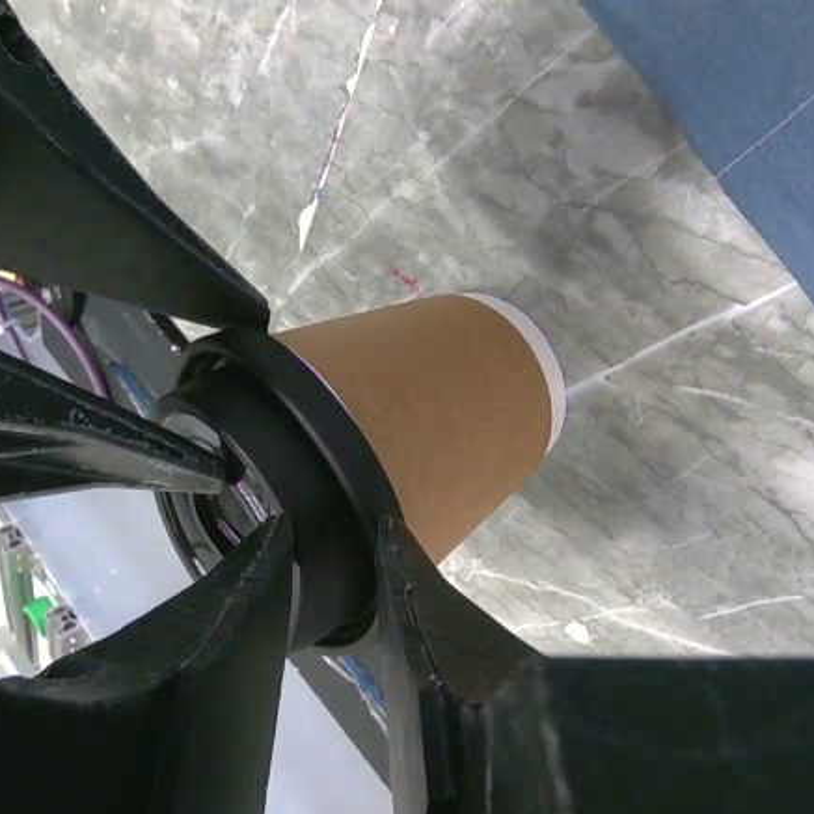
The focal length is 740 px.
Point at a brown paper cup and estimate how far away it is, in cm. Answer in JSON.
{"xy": [449, 380], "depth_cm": 18.5}
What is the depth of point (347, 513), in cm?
15.6
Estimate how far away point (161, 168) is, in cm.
33.4
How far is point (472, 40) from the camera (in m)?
0.198
